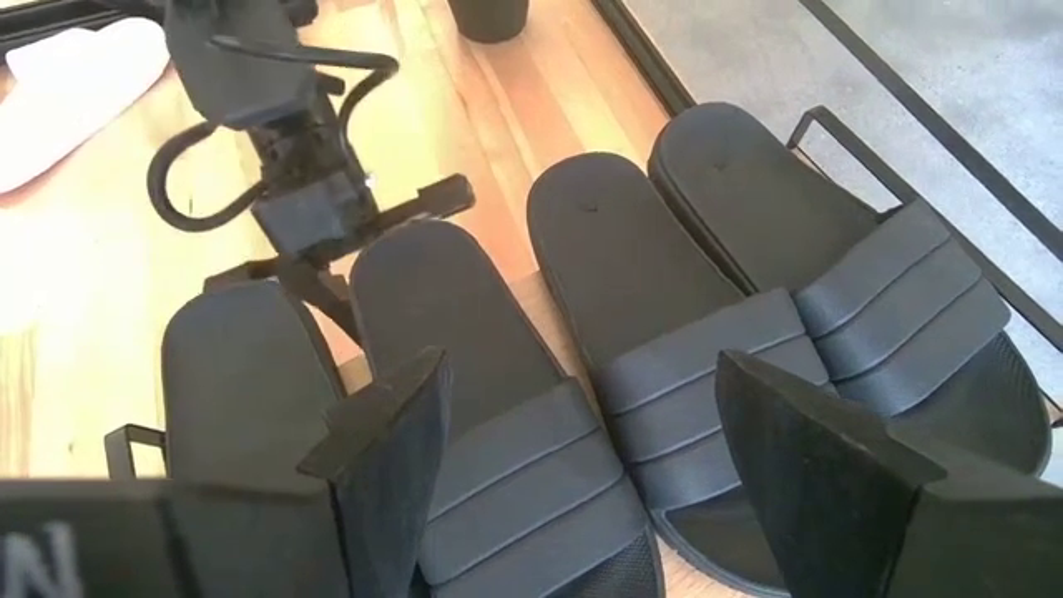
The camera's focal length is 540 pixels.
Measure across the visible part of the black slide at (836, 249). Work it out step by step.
Physical size ≈ 23.4 cm
Endpoints: (701, 107), (1042, 464)
Size in the image = √((1042 - 701)² + (464 - 107)²) = 494 px
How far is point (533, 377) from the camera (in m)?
0.241
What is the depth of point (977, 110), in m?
1.791
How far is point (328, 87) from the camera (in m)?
0.325
